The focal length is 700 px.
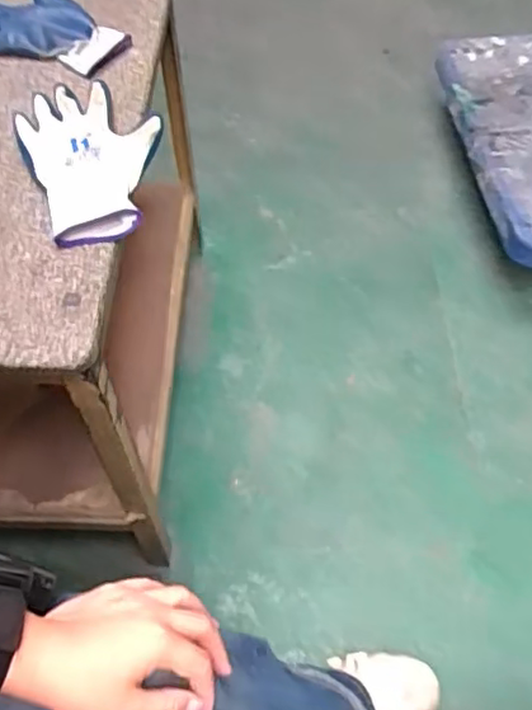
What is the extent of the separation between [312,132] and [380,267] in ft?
1.50

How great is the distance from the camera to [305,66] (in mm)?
1623

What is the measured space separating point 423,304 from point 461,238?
182 mm

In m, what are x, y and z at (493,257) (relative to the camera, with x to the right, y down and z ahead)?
(0.416, -0.180, 1.304)

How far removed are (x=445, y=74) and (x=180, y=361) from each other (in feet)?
2.65

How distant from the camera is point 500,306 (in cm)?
124.5

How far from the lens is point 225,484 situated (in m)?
1.07

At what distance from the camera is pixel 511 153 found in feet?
4.04

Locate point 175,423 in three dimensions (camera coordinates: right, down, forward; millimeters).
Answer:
(-143, 108, 1113)

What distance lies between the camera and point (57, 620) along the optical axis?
18.14 inches

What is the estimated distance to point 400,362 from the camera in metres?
1.17

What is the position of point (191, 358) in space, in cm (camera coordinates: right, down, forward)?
(-12.4, 0.6, 116.1)

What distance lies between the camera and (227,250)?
52.25 inches

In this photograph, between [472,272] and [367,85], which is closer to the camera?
[472,272]

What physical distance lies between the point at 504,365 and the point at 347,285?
0.969ft

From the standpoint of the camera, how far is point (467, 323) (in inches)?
48.29

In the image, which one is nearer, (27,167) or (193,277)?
(27,167)

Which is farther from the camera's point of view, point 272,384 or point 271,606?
point 272,384

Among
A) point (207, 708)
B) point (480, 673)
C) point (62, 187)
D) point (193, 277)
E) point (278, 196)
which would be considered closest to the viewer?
point (207, 708)

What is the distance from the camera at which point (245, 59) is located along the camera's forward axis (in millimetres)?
1651

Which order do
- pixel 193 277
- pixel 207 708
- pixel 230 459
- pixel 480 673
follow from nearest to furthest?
pixel 207 708
pixel 480 673
pixel 230 459
pixel 193 277

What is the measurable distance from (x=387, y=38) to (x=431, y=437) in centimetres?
107.9

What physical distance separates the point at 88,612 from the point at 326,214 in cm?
107.2
